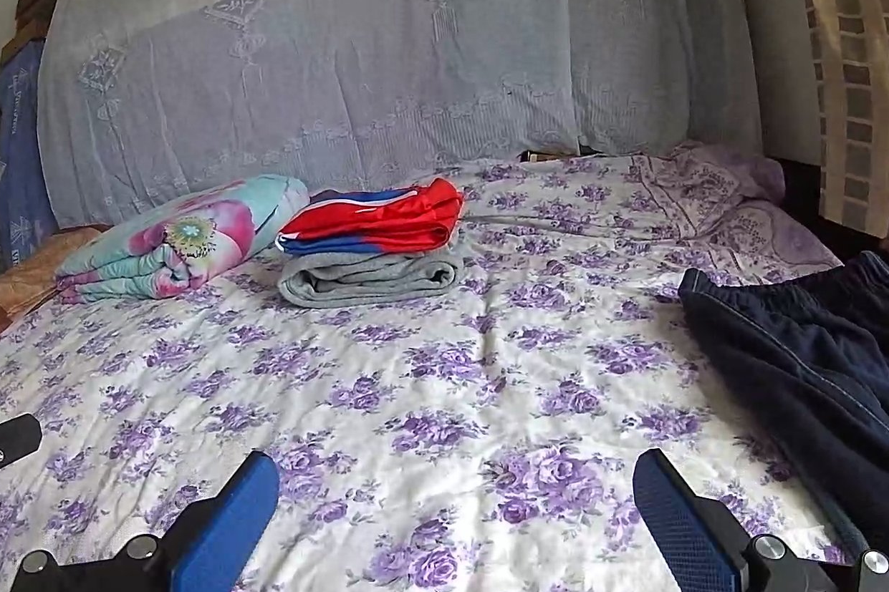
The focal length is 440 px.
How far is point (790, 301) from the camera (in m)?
0.350
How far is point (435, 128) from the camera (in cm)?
82.0
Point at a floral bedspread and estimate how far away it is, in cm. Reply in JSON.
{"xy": [455, 590], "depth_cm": 17.4}
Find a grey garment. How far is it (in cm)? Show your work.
Location: (319, 280)
Opposite edges: (278, 282), (464, 274)
Size in the image = √((464 - 278)² + (282 - 274)²) = 186 px
True size ≈ 22.7 cm
Depth = focal length · true size / size in the image = 440 · 22.7 / 186 = 53.7 cm
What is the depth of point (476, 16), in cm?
70.8
